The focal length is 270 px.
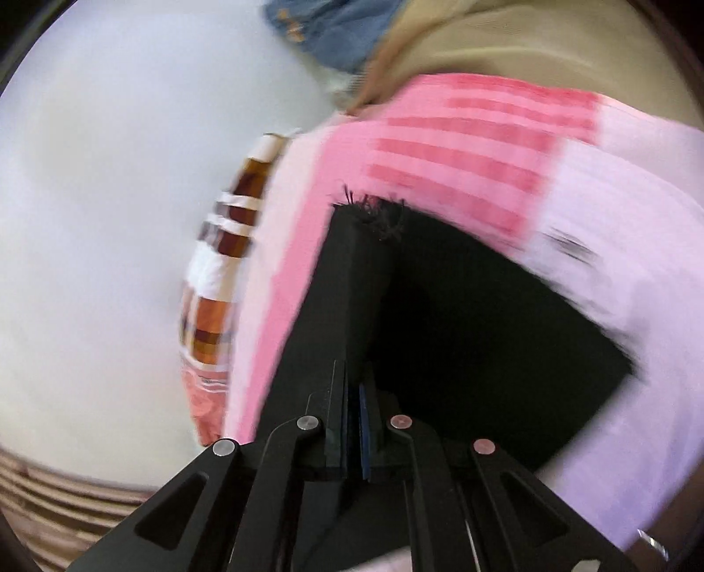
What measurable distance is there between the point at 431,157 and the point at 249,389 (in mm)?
431

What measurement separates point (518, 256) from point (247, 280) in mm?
514

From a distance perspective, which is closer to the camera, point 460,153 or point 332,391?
point 332,391

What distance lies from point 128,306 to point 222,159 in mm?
493

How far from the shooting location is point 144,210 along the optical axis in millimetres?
513

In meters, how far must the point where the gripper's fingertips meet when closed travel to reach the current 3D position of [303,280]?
0.17

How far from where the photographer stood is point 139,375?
27.33 inches

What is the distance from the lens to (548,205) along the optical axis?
8.3 centimetres

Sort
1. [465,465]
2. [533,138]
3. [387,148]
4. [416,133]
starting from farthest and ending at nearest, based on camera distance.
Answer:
[387,148] > [416,133] > [533,138] > [465,465]

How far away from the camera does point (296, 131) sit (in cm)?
58.3

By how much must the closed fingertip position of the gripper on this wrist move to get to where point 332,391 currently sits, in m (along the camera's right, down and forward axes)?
(-0.007, -0.004, -0.037)

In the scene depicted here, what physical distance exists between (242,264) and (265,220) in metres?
0.14

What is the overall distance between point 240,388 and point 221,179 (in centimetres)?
49.3

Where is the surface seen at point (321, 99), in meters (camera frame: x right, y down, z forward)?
(-0.074, -0.515, 0.560)

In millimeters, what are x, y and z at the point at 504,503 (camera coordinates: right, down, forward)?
(36, 47, 41)

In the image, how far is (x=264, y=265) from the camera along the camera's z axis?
426mm

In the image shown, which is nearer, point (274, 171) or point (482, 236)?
point (482, 236)

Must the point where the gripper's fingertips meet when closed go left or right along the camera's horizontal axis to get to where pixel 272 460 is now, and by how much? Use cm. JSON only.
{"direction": "left", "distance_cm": 2.1}

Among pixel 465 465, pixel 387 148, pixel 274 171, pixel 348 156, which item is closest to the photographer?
pixel 465 465

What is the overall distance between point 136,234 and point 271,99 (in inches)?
19.09

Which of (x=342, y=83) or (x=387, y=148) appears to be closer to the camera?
(x=387, y=148)

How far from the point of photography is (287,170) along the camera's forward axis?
411mm

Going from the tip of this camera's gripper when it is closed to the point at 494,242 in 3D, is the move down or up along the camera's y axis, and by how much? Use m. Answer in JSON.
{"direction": "up", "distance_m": 0.061}

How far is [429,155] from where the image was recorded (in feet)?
0.47

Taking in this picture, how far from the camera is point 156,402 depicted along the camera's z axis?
0.77m

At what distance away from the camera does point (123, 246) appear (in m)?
0.52

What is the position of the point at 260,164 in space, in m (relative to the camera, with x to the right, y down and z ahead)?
(-0.183, -0.273, 0.479)
